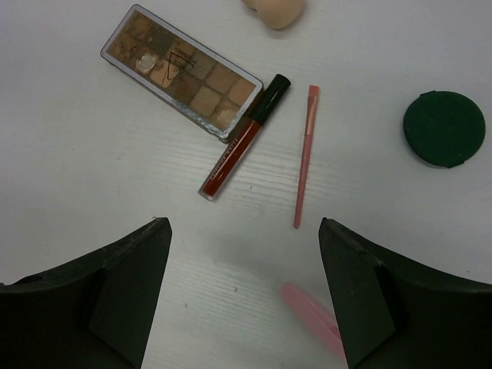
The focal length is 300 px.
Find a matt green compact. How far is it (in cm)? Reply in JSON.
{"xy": [443, 127], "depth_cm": 19.9}
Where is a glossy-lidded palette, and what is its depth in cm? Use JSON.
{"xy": [181, 73], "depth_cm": 23.2}
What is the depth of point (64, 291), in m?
0.065
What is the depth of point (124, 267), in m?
0.095
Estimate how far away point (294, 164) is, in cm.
21.9
